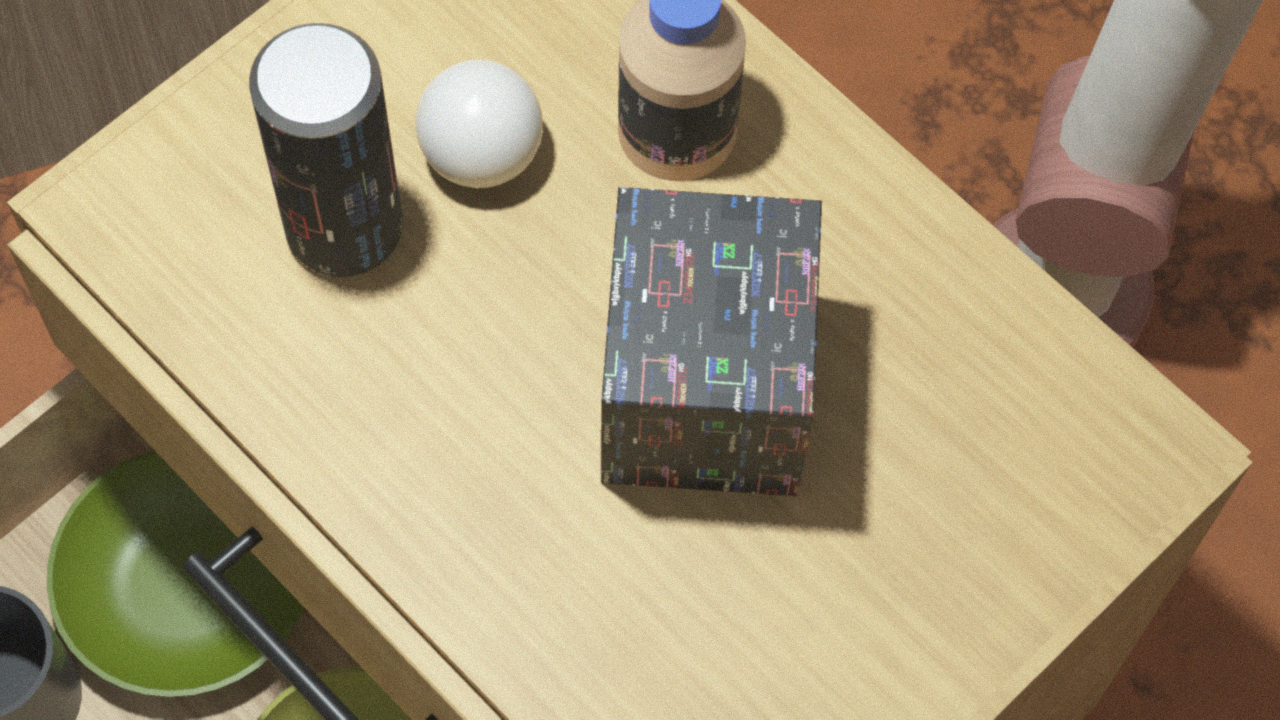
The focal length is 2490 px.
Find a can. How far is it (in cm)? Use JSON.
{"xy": [328, 147], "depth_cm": 99.7}
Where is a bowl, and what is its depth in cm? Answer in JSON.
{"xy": [146, 589], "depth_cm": 129.1}
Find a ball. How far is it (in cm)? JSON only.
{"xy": [479, 123], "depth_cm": 108.0}
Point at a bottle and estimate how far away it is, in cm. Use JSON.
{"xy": [679, 86], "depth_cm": 105.8}
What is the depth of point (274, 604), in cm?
128.2
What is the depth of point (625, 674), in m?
1.034
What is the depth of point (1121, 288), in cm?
148.3
